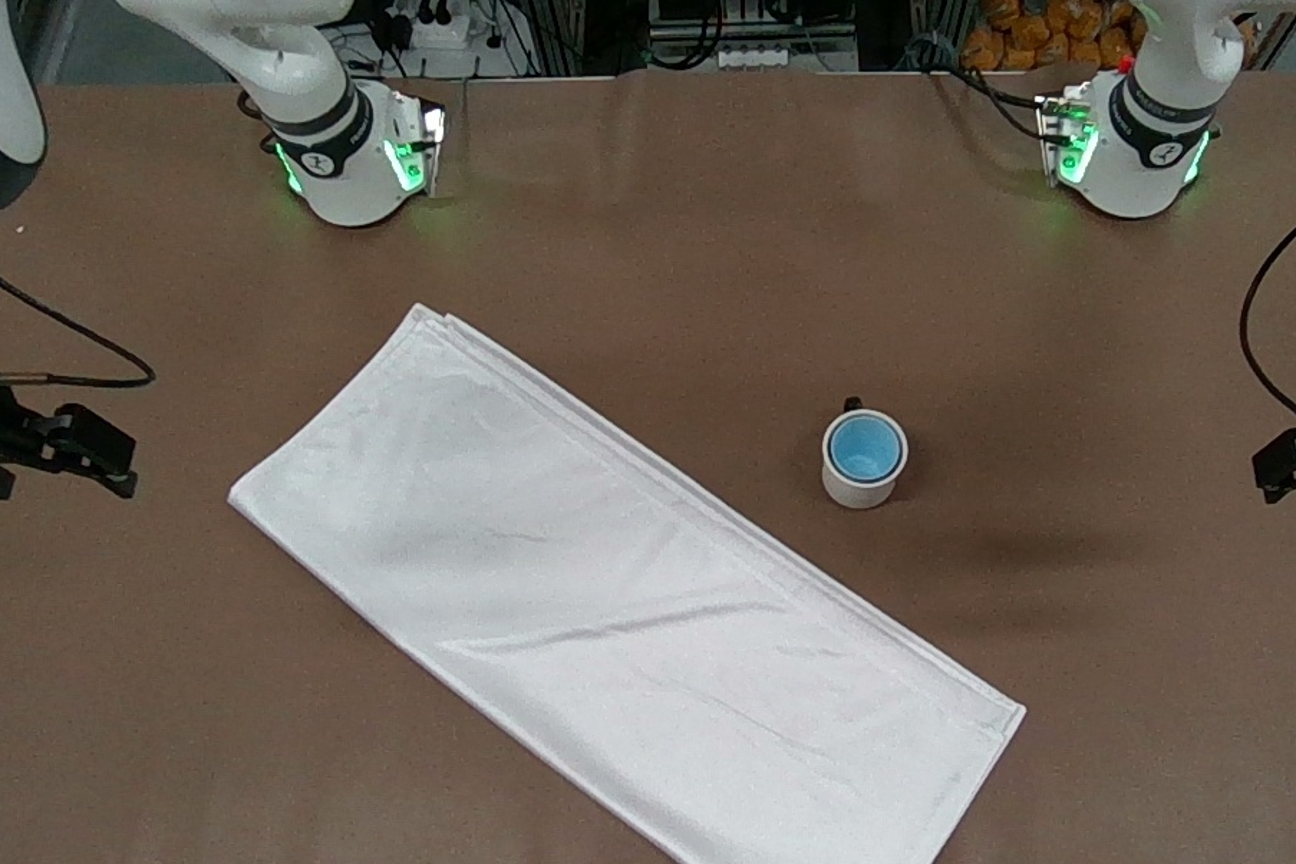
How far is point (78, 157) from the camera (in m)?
1.33
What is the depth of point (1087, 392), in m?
1.17
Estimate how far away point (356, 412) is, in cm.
117.2
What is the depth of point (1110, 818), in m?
0.99
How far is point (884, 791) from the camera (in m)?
1.01
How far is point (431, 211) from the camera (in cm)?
127.6
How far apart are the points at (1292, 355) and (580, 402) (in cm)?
88.9
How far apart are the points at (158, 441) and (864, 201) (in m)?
0.95
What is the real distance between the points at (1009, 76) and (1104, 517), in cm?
66.3
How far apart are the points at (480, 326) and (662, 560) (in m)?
0.40
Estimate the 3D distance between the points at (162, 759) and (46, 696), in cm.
16.2
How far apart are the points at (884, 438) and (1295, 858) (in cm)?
61.0
